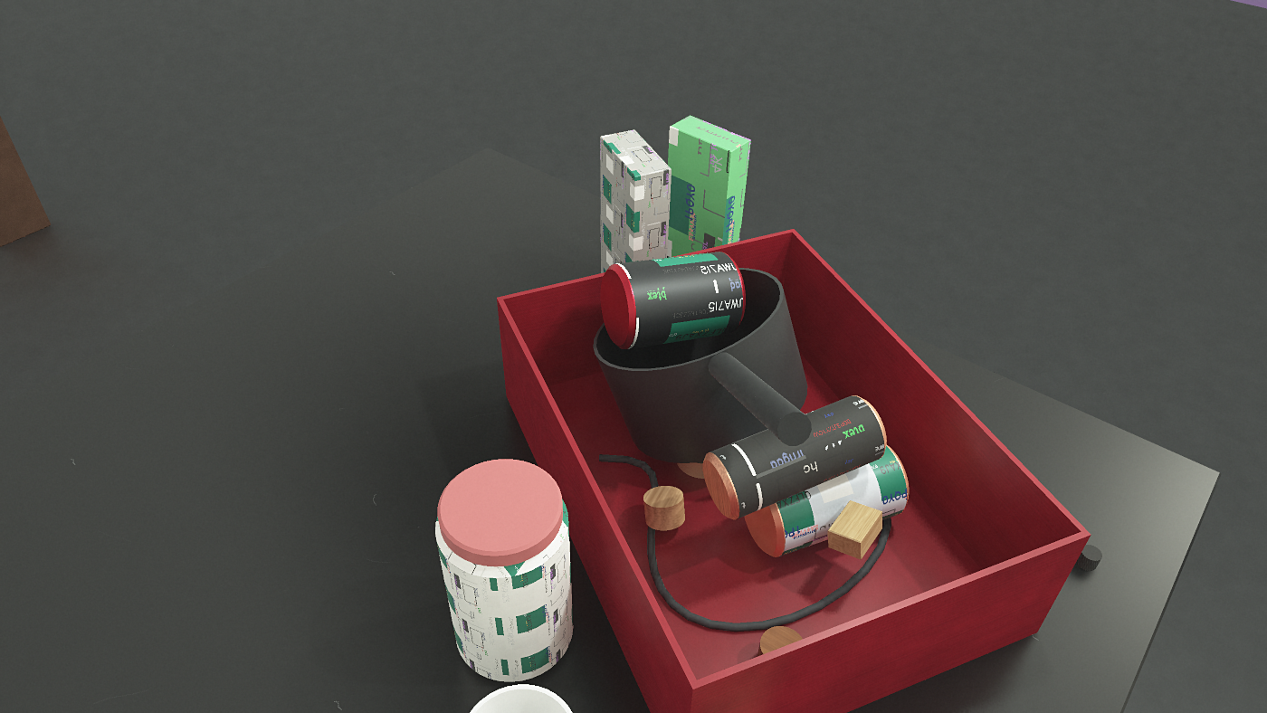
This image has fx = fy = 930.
1. Of pixel (528, 118) and pixel (1086, 565), which lies nearer to the camera?
Pixel (1086, 565)
2. What is the distance between the camera and the box at (633, 200)? (Unit: millimetres)
881 mm
3. For this image, is the camera closer to pixel (14, 368) or not, when compared with pixel (607, 328)?
Nope
